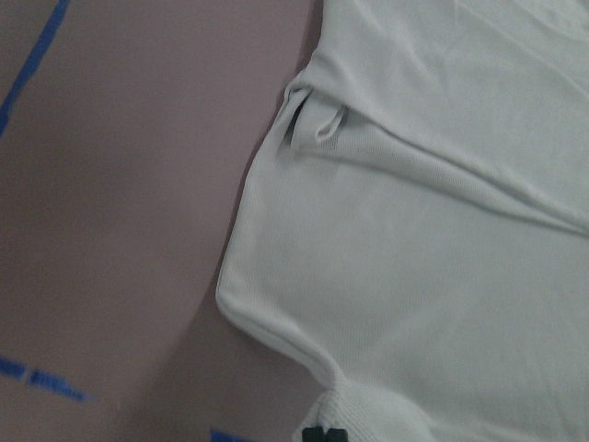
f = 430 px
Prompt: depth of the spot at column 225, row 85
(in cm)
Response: Roughly 35.6 cm.

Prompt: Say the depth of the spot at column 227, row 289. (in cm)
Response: Roughly 32.3 cm.

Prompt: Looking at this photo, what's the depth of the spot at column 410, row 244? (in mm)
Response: Roughly 381 mm.

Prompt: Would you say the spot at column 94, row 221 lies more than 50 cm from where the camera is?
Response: Nope.

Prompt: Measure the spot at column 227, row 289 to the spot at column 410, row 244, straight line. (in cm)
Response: Roughly 16.7 cm.

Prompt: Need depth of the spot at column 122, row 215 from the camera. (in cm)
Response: Roughly 31.0 cm.

